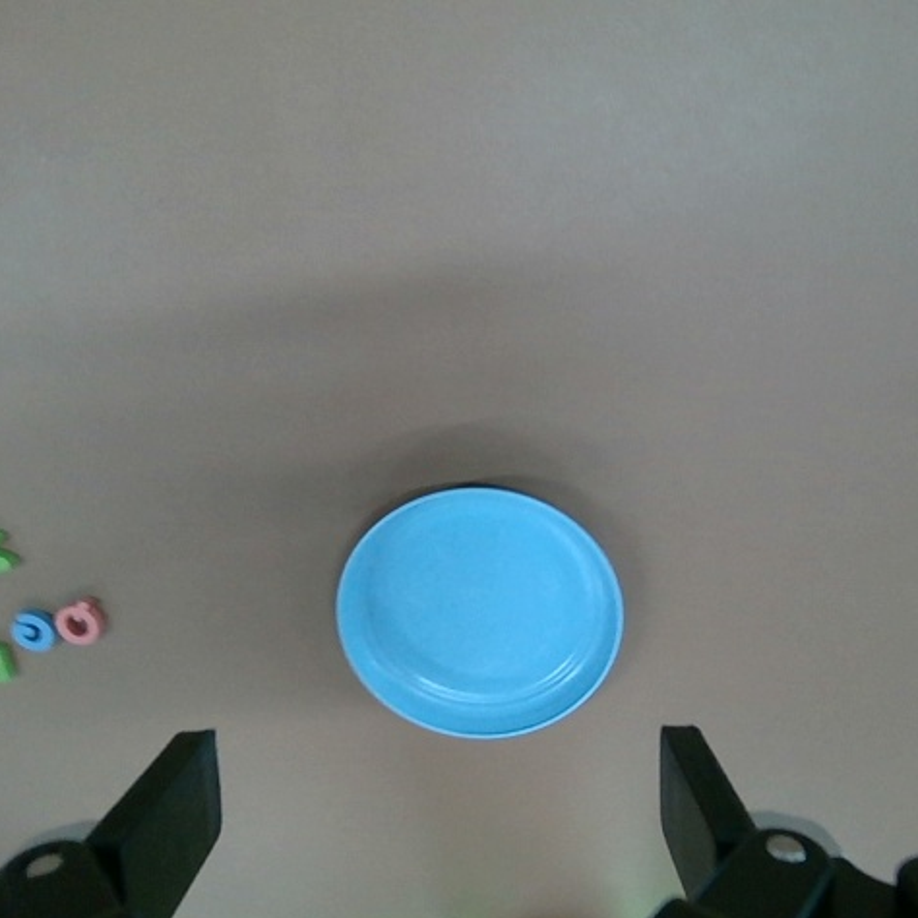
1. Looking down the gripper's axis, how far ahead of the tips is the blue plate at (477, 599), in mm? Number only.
365
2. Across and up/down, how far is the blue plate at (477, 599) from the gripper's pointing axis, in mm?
6 to the right, 77 down
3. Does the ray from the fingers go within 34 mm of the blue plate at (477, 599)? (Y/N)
N
